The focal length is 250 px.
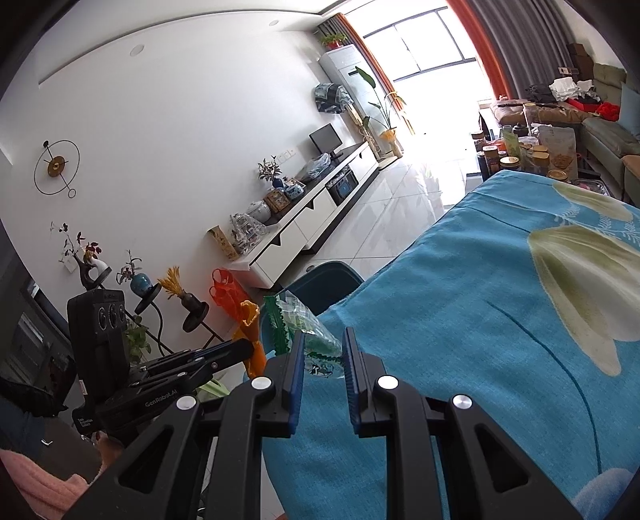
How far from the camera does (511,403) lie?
0.10 m

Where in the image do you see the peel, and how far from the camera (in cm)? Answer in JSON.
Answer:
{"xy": [257, 361], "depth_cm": 20.8}

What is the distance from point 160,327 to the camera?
1254 mm

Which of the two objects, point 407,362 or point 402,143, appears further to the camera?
point 402,143

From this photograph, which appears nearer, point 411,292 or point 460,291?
point 460,291

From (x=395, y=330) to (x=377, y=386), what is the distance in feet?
0.43

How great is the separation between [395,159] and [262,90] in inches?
70.19

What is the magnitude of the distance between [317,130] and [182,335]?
7.683 feet

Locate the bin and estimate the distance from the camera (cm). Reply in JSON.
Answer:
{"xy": [324, 280], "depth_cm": 42.8}

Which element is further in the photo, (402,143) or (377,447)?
(402,143)

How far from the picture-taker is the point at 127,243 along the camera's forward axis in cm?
124.8

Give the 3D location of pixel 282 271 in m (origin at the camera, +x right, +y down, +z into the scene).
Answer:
(-0.287, -0.037, 1.741)

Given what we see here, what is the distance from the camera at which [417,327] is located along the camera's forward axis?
0.606ft

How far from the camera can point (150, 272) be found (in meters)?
1.36

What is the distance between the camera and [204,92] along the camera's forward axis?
1.48 metres

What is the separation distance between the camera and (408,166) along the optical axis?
242.6 cm

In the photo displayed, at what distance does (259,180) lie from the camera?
1.94m

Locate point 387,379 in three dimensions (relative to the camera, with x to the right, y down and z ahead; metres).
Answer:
(0.021, 0.034, 0.075)

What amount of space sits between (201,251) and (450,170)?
2241mm
